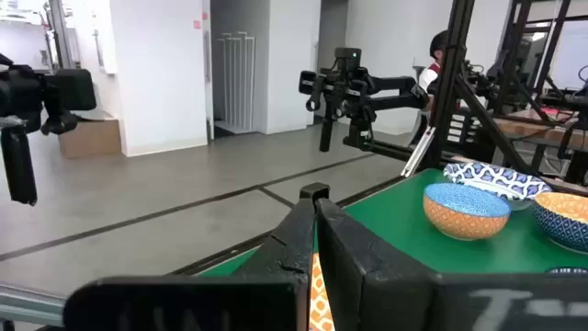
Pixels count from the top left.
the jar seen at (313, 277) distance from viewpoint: Can't see any jar
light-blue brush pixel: Not visible
